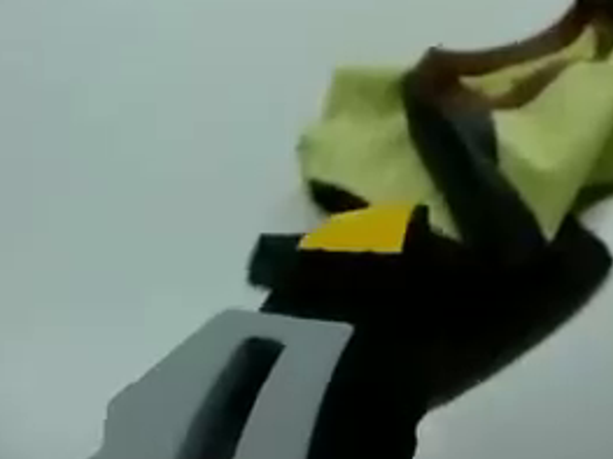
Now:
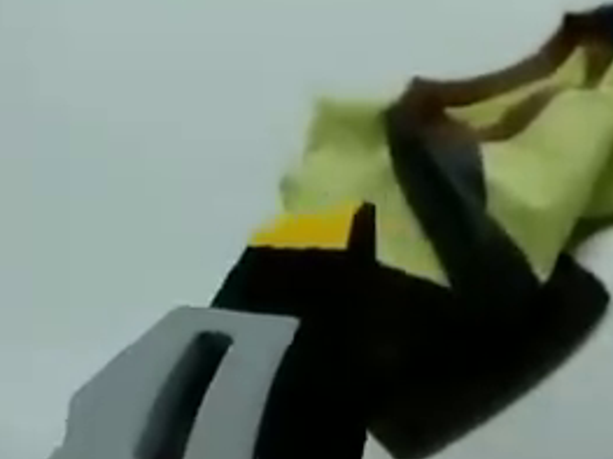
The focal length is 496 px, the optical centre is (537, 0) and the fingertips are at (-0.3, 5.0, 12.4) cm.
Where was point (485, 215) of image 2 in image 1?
[497, 176]
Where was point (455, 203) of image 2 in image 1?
[468, 165]
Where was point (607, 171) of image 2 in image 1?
out of view
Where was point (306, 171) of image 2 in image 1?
[323, 133]
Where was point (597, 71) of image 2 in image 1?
[607, 46]
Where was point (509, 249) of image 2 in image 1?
[518, 208]
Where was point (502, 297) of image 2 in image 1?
[509, 252]
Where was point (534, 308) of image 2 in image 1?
[539, 266]
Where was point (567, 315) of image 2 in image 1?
[571, 276]
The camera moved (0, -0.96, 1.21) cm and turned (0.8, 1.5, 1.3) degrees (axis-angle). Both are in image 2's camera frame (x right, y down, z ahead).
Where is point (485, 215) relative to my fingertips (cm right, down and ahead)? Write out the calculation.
Match in image 1: (497, 176)
Lens distortion: too large to triangulate
Estimated depth ≈ 17.8 cm
Right of the camera ≈ -2.0 cm
Down from the camera ≈ 8.3 cm
Offset = (right, down, depth) - fingertips = (-2.0, 8.3, 17.8) - (-0.3, 5.0, 12.4) = (-1.7, 3.3, 5.4) cm
Would the fingertips close on that exact spot? no
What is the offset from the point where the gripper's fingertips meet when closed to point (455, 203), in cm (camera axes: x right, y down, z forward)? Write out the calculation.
Match in image 1: (468, 165)
Lens distortion: too large to triangulate
Estimated depth ≈ 17.7 cm
Right of the camera ≈ -3.1 cm
Down from the camera ≈ 7.8 cm
Offset = (right, down, depth) - fingertips = (-3.1, 7.8, 17.7) - (-0.3, 5.0, 12.4) = (-2.8, 2.8, 5.3) cm
Would the fingertips close on that exact spot? no
